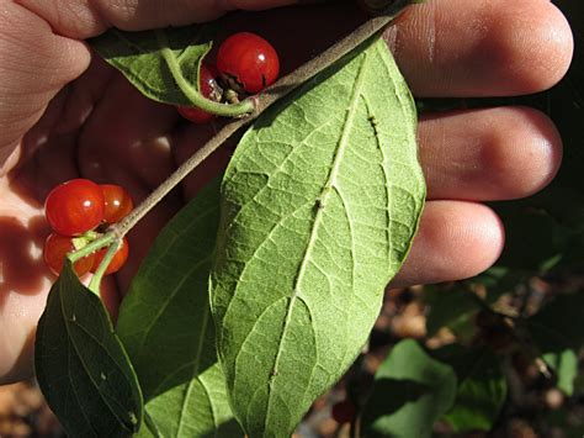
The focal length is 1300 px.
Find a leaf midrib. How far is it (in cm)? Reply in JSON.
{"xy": [319, 219], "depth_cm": 22.8}
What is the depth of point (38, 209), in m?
0.279
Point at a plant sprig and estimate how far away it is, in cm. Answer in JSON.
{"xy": [237, 123], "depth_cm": 23.0}
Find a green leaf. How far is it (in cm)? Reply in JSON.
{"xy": [152, 58], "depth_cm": 23.5}
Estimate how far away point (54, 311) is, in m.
0.229
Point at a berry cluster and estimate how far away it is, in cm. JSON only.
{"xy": [235, 73], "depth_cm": 23.6}
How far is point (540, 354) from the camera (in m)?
0.304
